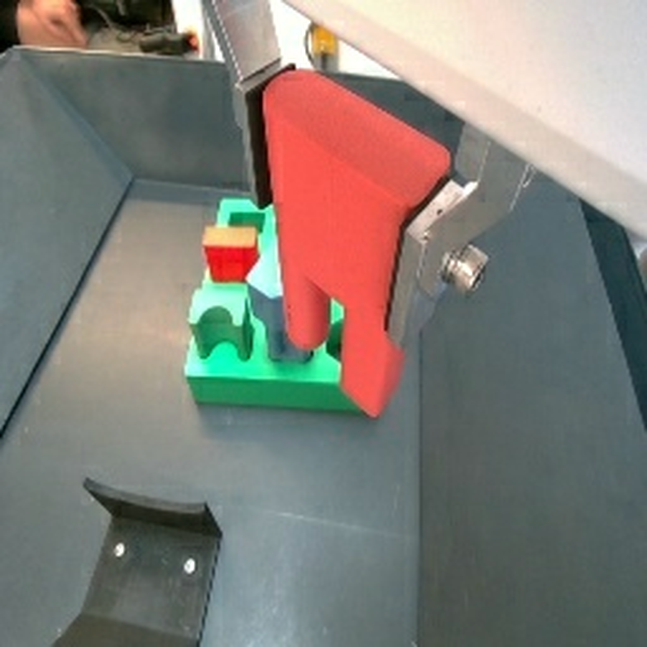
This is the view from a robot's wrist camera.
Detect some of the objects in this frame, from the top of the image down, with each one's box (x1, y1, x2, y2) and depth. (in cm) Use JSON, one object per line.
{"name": "red wooden block", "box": [263, 71, 450, 414], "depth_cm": 11.7}
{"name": "green puzzle board", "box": [184, 200, 359, 412], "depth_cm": 45.1}
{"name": "red wooden block", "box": [202, 225, 258, 283], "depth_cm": 48.1}
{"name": "blue block", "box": [248, 243, 311, 364], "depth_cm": 37.9}
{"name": "black metal bracket", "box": [56, 480, 222, 647], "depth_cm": 38.9}

